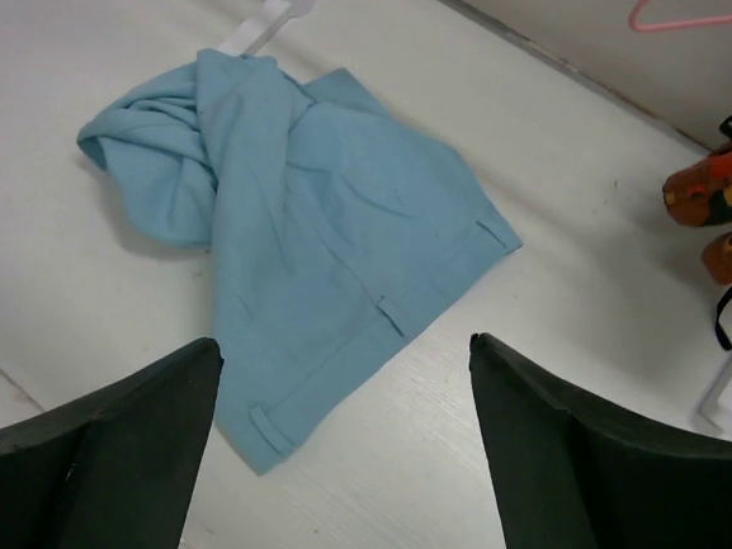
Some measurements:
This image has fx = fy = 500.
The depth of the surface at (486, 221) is 55.5 centimetres.
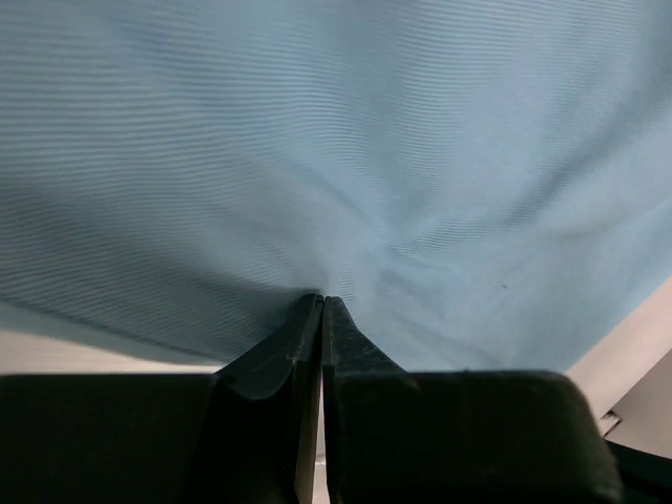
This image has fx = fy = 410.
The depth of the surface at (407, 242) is 17.7 centimetres.
